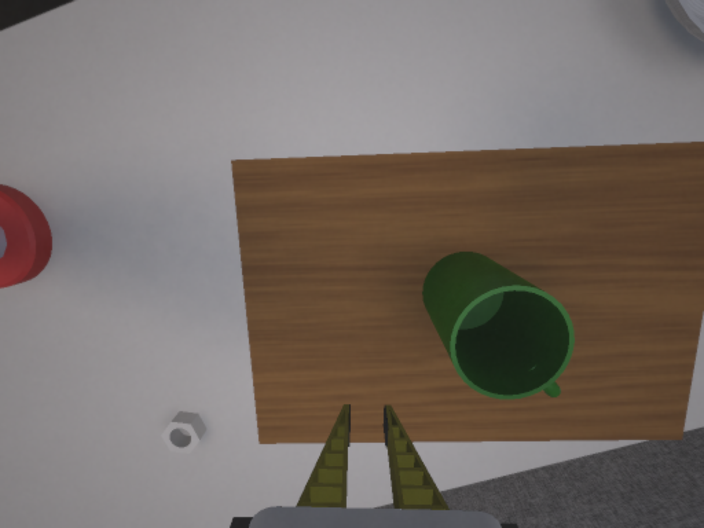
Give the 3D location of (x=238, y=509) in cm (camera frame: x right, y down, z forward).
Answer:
(-11.7, 25.4, 39.0)

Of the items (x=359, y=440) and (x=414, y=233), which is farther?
(x=359, y=440)

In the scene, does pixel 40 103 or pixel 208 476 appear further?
pixel 208 476

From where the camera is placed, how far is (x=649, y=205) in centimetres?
31.3

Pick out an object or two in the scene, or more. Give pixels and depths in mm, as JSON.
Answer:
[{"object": "mug", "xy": [499, 327], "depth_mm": 312}, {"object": "nut", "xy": [180, 439], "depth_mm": 366}]

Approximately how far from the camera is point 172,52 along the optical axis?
0.301m

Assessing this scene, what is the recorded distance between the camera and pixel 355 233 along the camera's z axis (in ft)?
1.070

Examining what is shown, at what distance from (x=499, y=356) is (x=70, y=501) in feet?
1.498

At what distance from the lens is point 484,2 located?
286 mm

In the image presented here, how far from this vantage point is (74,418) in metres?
0.374

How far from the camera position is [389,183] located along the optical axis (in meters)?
0.316

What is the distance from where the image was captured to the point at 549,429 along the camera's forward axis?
1.180 ft

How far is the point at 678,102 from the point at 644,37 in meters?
0.057

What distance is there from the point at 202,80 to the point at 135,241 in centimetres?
15.0

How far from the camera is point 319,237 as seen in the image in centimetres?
32.8

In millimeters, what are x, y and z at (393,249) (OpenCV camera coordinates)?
(36, -13, 328)

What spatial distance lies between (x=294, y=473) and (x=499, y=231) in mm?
306

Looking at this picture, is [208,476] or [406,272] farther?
[208,476]
